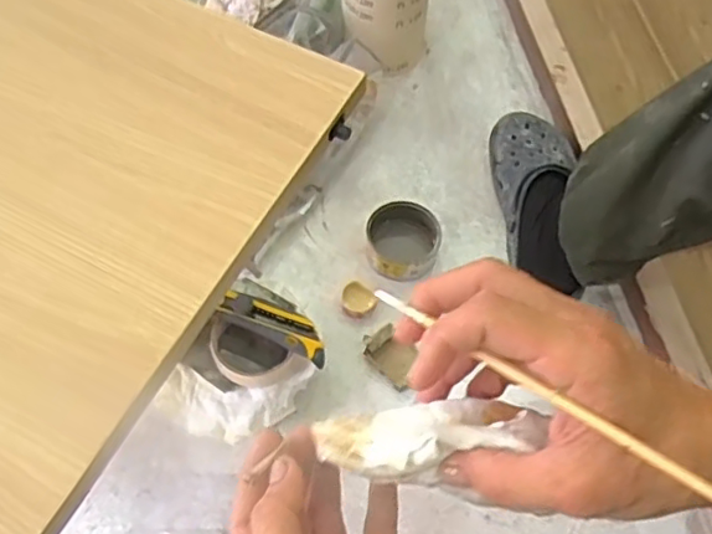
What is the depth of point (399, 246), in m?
0.787
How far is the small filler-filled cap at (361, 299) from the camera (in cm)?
79.4
